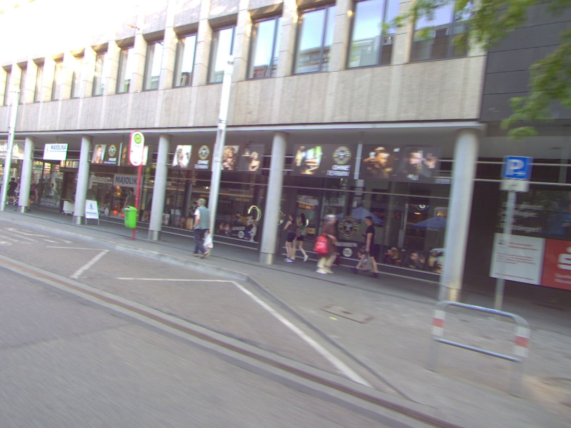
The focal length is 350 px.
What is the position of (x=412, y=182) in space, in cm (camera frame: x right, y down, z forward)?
(308, -72, 849)

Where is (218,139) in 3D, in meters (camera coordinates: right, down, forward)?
(-2.05, -2.18, 10.90)

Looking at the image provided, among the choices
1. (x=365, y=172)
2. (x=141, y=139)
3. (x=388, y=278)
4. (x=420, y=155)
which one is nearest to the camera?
(x=420, y=155)

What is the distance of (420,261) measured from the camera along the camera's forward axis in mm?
11213

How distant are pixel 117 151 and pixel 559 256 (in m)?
15.7

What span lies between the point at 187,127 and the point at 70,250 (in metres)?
5.17

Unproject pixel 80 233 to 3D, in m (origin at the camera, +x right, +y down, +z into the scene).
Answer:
(-7.00, 0.66, 12.23)

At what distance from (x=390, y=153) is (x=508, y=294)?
524cm

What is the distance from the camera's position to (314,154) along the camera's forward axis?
32.7 feet

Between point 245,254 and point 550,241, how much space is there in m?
9.17

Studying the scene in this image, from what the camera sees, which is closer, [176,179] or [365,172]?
[365,172]

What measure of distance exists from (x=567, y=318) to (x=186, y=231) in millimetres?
14224

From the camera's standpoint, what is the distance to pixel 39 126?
17.4m

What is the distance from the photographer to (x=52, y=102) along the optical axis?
17.1 m

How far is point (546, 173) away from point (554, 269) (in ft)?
8.27

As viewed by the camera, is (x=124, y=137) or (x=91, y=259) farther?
(x=124, y=137)

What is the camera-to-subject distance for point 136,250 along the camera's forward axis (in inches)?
400

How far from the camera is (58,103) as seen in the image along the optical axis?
54.3 feet

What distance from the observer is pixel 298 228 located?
1178cm

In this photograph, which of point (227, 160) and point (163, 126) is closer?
point (227, 160)

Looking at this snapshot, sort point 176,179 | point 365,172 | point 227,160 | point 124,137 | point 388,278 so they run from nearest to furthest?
point 365,172, point 388,278, point 227,160, point 124,137, point 176,179

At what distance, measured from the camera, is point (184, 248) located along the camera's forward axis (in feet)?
39.5

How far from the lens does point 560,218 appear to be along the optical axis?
929cm
